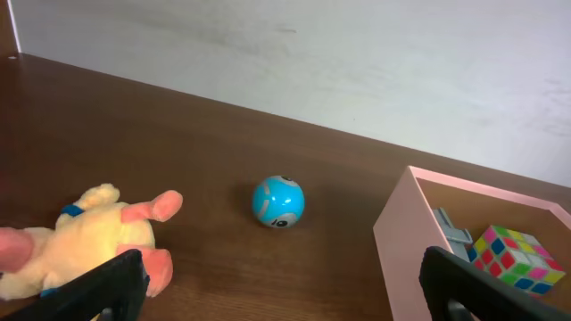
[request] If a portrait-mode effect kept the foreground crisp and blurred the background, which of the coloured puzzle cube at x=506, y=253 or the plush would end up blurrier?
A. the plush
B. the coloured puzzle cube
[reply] B
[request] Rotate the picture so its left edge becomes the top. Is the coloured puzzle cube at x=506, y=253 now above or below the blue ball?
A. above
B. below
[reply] B
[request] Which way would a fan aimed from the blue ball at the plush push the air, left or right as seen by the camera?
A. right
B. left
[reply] B
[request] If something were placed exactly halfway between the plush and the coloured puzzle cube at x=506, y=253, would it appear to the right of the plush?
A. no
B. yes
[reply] B
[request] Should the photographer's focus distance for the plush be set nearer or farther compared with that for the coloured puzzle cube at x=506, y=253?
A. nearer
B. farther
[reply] A
